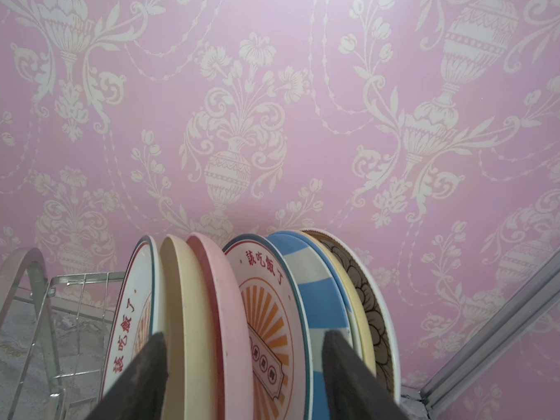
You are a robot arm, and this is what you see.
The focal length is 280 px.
- Estimate how far from the lens the sunburst plate @ x=267, y=318 is.
- 0.254 m
- Which way to the cream plate @ x=184, y=289 from the tool tip, left or right?
- left
- What's the approach distance from the fingertips to the cream plate @ x=184, y=289?
- 0.070 m
